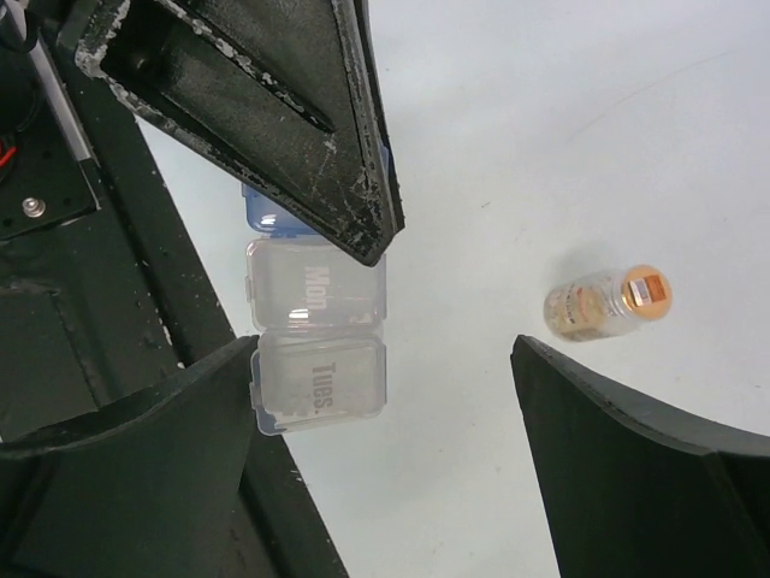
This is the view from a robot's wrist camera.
Input: Which side of the fingers is the vial on, and how far over? Measure in cm.
Output: 15.5 cm right
Input: How far forward, along the gripper's axis, is the vial from the tips of the jaws? Measure in cm.
Output: 12.0 cm
